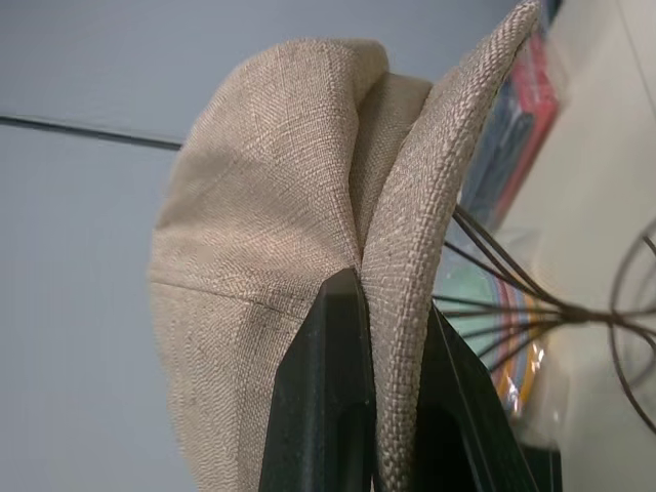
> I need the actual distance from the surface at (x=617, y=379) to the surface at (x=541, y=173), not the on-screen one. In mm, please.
~308 mm
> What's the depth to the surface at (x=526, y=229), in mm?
556 mm, roughly.
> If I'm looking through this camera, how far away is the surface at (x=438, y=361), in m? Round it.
Somewhere near 0.06 m.
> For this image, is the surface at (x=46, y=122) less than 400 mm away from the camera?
No.
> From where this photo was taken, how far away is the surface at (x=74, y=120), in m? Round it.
Looks like 0.94 m.
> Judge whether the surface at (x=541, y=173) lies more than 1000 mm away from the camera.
No.
